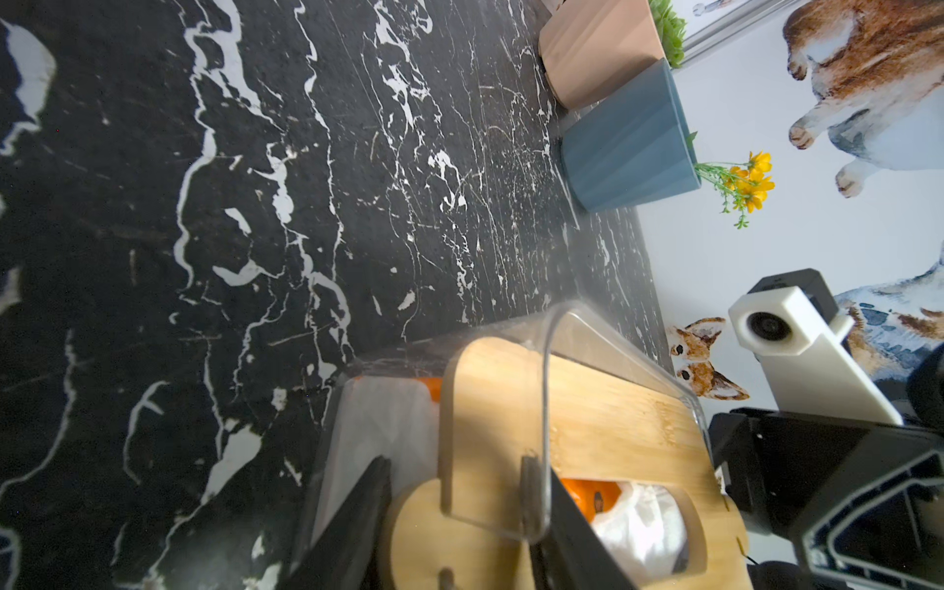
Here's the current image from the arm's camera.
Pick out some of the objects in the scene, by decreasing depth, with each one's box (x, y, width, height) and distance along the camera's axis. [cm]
yellow flower: [749, 169, 26, 24], 38.9 cm
pink flower pot: [539, 0, 126, 109], 38.0 cm
yellow flower: [749, 151, 23, 22], 37.6 cm
green plant: [649, 0, 37, 68], 36.3 cm
blue flower pot: [561, 59, 140, 153], 34.1 cm
white plastic bag: [591, 482, 96, 103], 13.6 cm

